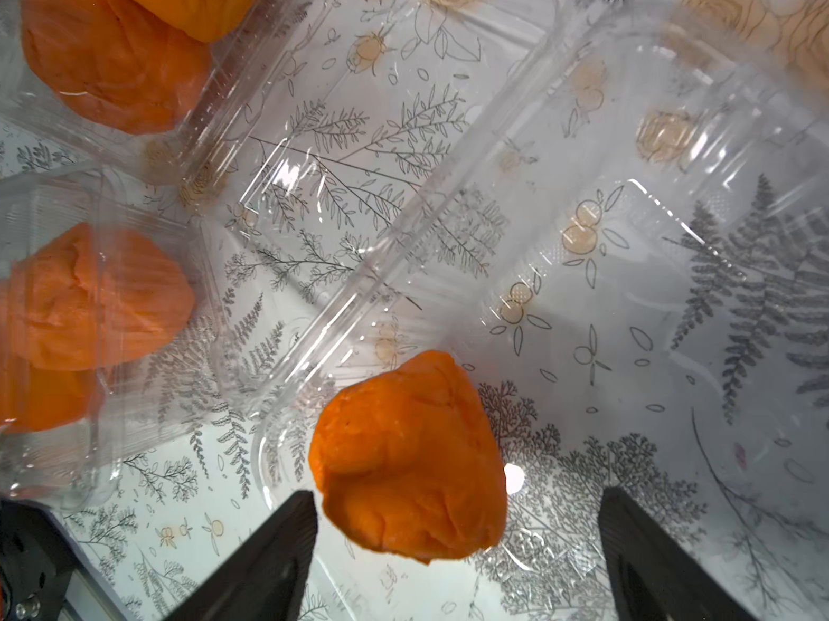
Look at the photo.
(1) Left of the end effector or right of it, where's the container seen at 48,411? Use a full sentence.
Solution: In the photo, the container seen at 48,411 is found to the left of the gripper.
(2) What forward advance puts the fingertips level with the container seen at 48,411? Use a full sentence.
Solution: Along where the gripper points, the separation between its tips and the container seen at 48,411 is 0.077 meters.
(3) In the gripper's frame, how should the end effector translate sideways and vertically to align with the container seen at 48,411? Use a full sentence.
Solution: The in-plane displacement from the gripper axis to the container seen at 48,411 amounts to 0.211 meters to the left and 0.039 meters down.
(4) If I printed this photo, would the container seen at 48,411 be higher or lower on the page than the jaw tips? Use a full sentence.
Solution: The container seen at 48,411 is higher in the photo.
